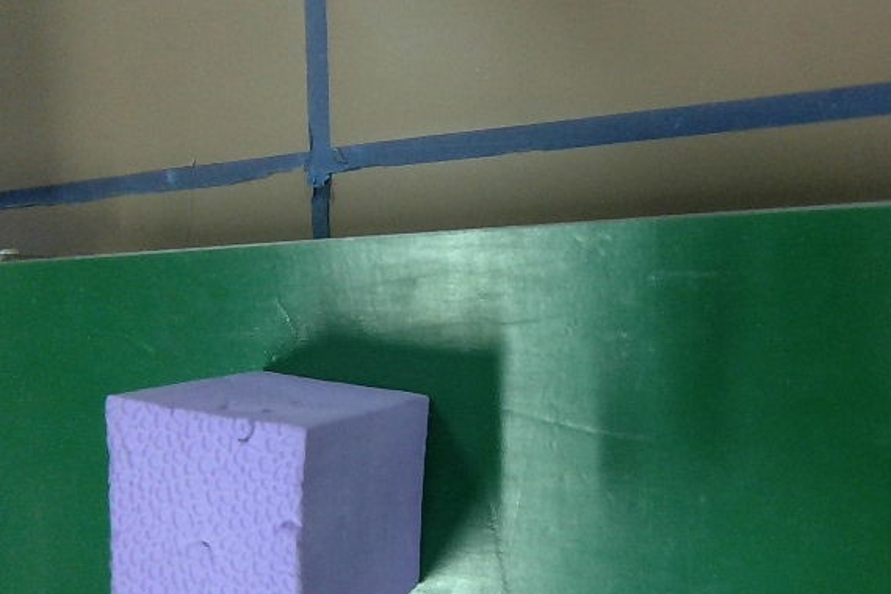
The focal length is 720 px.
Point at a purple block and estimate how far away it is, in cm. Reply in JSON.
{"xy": [266, 489], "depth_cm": 17.3}
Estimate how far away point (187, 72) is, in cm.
31.2
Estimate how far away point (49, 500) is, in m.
0.269
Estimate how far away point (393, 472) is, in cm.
20.0
